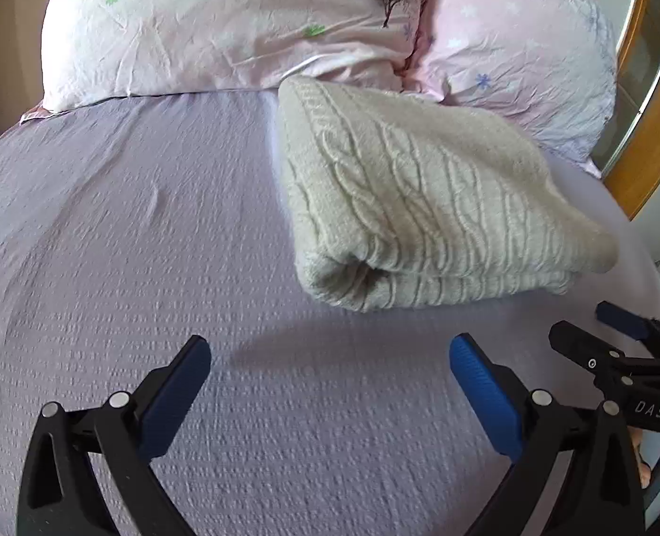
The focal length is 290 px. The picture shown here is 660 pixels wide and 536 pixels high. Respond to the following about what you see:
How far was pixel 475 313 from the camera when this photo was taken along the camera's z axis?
157 mm

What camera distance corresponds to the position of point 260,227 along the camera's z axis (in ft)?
0.54

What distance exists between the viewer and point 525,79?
0.905ft

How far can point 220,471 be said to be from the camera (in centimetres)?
8.9

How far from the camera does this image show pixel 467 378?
0.307ft

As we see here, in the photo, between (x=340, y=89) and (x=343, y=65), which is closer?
(x=340, y=89)

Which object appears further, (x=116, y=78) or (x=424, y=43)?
(x=424, y=43)

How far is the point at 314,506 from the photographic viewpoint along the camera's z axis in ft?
0.28

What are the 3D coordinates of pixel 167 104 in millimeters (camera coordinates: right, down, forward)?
(-180, -179, 247)

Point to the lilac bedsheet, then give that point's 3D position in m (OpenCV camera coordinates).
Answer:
[120,242], at (-0.126, -0.014, 0.141)

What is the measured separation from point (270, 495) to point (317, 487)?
0.064 ft

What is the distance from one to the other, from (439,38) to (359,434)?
17.39 inches

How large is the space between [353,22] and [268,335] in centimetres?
33.1

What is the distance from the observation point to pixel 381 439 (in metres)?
0.11

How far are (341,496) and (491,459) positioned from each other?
78 mm

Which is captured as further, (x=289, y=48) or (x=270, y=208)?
(x=289, y=48)

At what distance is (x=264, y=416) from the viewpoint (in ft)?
0.35

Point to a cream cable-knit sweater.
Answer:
(418,195)

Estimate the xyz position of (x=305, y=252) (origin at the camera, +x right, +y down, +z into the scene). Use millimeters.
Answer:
(-9, -6, 107)
